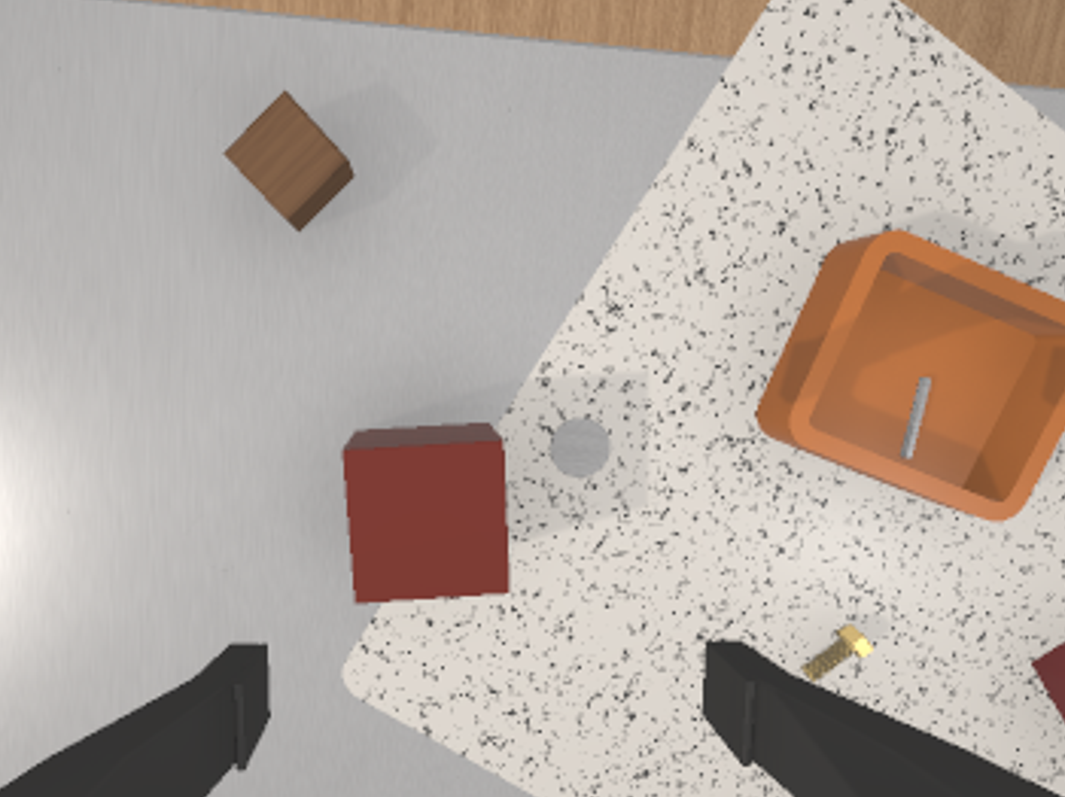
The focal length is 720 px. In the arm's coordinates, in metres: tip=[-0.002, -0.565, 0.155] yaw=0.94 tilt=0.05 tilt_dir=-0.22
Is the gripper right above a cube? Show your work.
Cube: pixel (427, 512)
Where the gripper would land: (459, 540)
Gap right in the picture ≈ -0.011 m
Gap up in the picture ≈ 0.010 m
Picture right, in the arm's axes = (cos(yaw), sin(yaw)) = (cos(0.94), sin(0.94)) = (0.590, 0.808)
Picture up, in the arm's axes = (-sin(yaw), cos(yaw)) = (-0.808, 0.590)
Move = gap right * picture right + gap up * picture up = -0.011 * (0.590, 0.808) + 0.010 * (-0.808, 0.590) = (-0.015, -0.003) m
New position = tip + move = (-0.002, -0.565) + (-0.015, -0.003) = (-0.017, -0.568) m
Length of the move = sqrt((-0.015)^2 + (-0.003)^2) = 0.015 m
Lined up (within 0.02 m)? 0.015 < 0.02, so yes
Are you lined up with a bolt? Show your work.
Bolt: pixel (838, 652)
Where the gripper would land: (459, 540)
Gap right in the picture ≈ 0.155 m
Gap up in the picture ≈ -0.059 m
Picture right, in the arm's axes = (cos(yaw), sin(yaw)) = (cos(0.94), sin(0.94)) = (0.590, 0.808)
Picture up, in the arm's axes = (-sin(yaw), cos(yaw)) = (-0.808, 0.590)
Move = gap right * picture right + gap up * picture up = 0.155 * (0.590, 0.808) + (-0.059) * (-0.808, 0.590) = (0.139, 0.090) m
New position = tip + move = (-0.002, -0.565) + (0.139, 0.090) = (0.137, -0.475) m
Length of the move = sqrt(0.139^2 + 0.090^2) = 0.166 m
Lined up (within 0.02 m)? 0.166 >= 0.02, so no
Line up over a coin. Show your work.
Coin: pixel (579, 448)
Where the gripper would land: (459, 540)
Gap right in the picture ≈ 0.048 m
Gap up in the picture ≈ 0.023 m
Picture right, in the arm's axes = (cos(yaw), sin(yaw)) = (cos(0.94), sin(0.94)) = (0.590, 0.808)
Picture up, in the arm's axes = (-sin(yaw), cos(yaw)) = (-0.808, 0.590)
Move = gap right * picture right + gap up * picture up = 0.048 * (0.590, 0.808) + 0.023 * (-0.808, 0.590) = (0.010, 0.052) m
New position = tip + move = (-0.002, -0.565) + (0.010, 0.052) = (0.008, -0.513) m
Length of the move = sqrt(0.010^2 + 0.052^2) = 0.053 m
Lined up before the move (within 0.02 m)? 0.053 >= 0.02, so no
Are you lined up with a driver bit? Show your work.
Driver bit: pixel (914, 418)
Where the gripper would land: (459, 540)
Gap right in the picture ≈ 0.176 m
Gap up in the picture ≈ 0.034 m
Picture right, in the arm's axes = (cos(yaw), sin(yaw)) = (cos(0.94), sin(0.94)) = (0.590, 0.808)
Picture up, in the arm's axes = (-sin(yaw), cos(yaw)) = (-0.808, 0.590)
Move = gap right * picture right + gap up * picture up = 0.176 * (0.590, 0.808) + 0.034 * (-0.808, 0.590) = (0.076, 0.162) m
New position = tip + move = (-0.002, -0.565) + (0.076, 0.162) = (0.074, -0.403) m
Length of the move = sqrt(0.076^2 + 0.162^2) = 0.179 m
Lined up (within 0.02 m)? 0.179 >= 0.02, so no
